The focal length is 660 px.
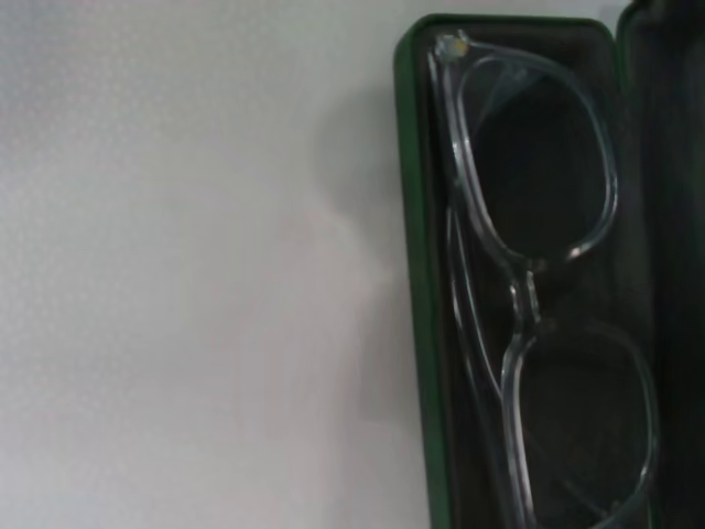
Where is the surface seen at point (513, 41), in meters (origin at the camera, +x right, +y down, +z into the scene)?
(0.042, -0.062, 0.185)

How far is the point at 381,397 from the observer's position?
193 millimetres

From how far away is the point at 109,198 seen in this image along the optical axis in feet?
0.560

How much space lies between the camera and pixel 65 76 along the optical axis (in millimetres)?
168

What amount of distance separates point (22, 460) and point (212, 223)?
0.074m

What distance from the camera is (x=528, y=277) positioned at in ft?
0.610

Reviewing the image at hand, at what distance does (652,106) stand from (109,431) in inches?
6.69

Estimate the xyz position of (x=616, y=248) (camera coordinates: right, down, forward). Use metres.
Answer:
(0.074, -0.005, 0.195)

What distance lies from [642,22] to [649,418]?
11.2 centimetres

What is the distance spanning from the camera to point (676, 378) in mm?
193

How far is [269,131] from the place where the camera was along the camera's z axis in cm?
18.3

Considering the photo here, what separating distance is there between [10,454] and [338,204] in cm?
10.5

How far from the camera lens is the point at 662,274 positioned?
194 mm

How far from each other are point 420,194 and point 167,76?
7.3cm

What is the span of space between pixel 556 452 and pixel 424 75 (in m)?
0.110

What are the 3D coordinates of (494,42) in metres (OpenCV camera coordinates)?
(0.037, -0.061, 0.183)

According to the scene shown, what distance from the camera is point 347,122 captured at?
7.48 inches

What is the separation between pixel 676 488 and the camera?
19.3cm
